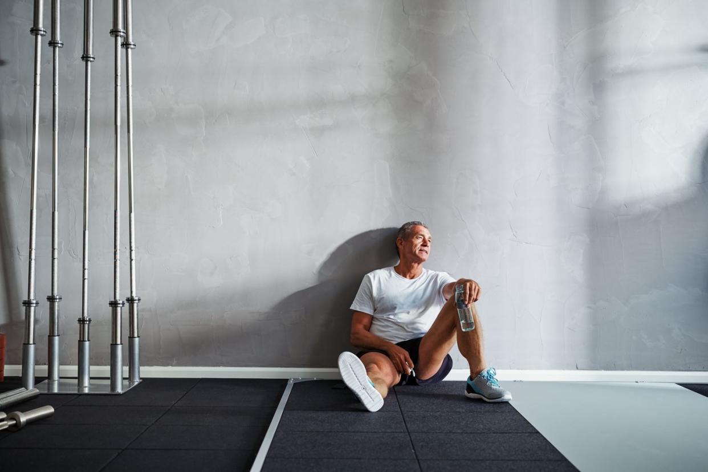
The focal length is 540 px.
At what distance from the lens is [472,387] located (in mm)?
2736

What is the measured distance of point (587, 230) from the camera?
10.5 ft

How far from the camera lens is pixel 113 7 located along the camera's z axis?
291 centimetres

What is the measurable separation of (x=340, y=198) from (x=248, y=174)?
1.87 ft

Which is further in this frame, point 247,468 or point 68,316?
point 68,316

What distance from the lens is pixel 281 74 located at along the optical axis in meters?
3.22

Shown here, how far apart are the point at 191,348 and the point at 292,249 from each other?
33.2 inches

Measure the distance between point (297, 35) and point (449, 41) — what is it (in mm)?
913

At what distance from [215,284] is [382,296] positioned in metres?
1.01

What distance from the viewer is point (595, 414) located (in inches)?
99.3

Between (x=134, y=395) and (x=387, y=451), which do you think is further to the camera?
(x=134, y=395)

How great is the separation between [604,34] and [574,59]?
236mm

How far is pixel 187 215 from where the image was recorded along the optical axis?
3209 millimetres

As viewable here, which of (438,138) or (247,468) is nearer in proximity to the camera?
(247,468)

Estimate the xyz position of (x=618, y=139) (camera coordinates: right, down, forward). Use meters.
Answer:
(1.59, -0.58, 3.22)

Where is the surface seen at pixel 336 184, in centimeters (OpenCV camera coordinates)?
(-10, -31, 321)

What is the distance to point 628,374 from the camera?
316 cm

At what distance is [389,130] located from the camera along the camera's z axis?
3.21m

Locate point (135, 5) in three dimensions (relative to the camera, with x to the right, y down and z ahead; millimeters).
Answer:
(-1319, -1392, 3234)

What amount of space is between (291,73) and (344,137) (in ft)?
1.64

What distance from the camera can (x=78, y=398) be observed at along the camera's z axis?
275 centimetres
